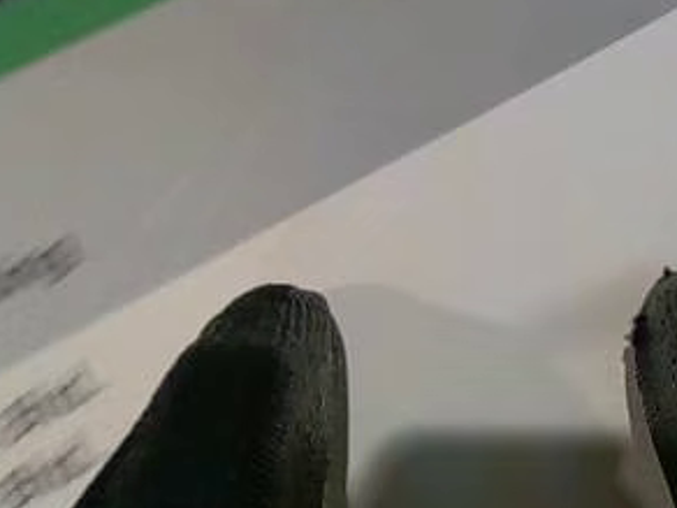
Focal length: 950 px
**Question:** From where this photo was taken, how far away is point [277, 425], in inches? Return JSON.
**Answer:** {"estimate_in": 3.6}

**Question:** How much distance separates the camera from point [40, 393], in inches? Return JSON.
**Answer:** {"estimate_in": 4.2}

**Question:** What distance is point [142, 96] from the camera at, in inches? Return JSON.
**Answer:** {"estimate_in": 4.6}

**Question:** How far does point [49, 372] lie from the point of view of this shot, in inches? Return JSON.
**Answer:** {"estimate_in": 4.2}

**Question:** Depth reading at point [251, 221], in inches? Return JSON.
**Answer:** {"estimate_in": 4.4}

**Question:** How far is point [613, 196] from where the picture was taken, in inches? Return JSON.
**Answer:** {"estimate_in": 4.3}

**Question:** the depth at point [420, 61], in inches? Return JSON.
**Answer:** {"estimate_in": 4.6}

